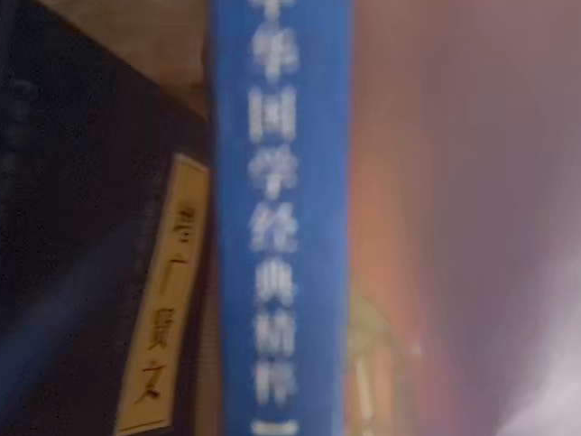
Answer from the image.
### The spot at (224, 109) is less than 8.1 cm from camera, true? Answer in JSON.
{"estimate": true}

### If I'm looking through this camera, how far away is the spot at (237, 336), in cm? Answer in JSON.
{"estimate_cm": 4.4}

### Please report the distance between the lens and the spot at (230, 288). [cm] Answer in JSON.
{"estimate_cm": 4.4}

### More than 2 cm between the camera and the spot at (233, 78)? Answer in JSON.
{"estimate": true}

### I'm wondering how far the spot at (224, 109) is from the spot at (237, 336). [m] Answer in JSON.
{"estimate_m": 0.015}

